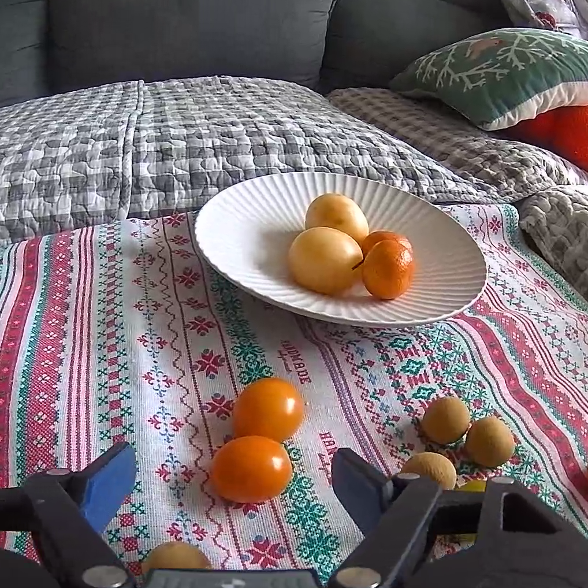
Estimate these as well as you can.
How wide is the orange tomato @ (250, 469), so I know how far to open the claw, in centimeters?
~3.5 centimeters
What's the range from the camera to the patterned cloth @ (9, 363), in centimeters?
~23.7 centimeters
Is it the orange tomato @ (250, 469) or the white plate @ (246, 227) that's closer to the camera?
the orange tomato
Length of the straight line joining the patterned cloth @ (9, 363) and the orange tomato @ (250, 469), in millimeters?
~161 millimeters
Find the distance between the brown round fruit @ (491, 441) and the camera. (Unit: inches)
~7.3 inches
